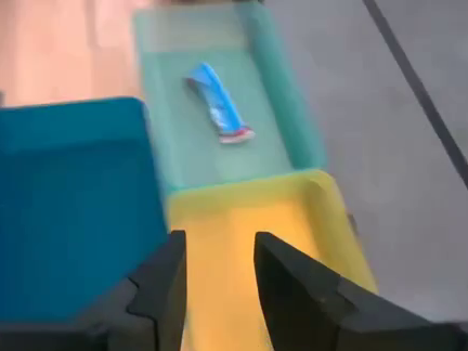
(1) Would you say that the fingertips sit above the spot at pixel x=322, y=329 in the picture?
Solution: yes
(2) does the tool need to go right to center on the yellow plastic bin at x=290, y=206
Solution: yes
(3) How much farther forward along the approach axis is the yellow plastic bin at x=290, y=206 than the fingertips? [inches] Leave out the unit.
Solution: 11.9
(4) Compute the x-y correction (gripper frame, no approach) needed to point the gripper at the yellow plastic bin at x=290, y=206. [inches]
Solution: 4.5 right, 4.4 down
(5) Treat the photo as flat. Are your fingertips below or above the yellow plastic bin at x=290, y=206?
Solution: below
